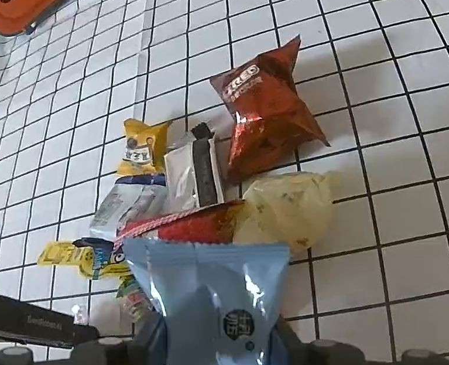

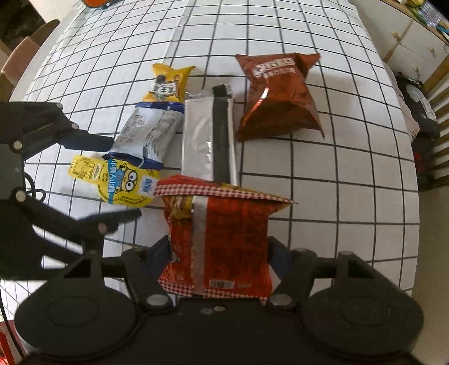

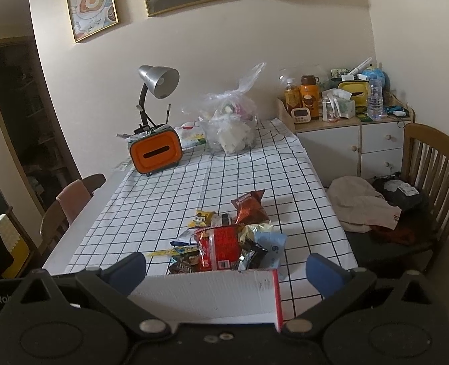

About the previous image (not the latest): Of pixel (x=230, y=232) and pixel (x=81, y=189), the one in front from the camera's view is pixel (x=230, y=232).
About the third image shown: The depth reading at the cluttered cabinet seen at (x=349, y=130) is 36 inches.
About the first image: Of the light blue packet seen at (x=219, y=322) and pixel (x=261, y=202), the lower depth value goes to the light blue packet seen at (x=219, y=322).
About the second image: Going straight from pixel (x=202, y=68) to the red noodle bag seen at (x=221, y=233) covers 8 inches.
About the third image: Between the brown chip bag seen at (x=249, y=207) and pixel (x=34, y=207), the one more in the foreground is the brown chip bag seen at (x=249, y=207).
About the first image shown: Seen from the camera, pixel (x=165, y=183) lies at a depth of 14 inches.
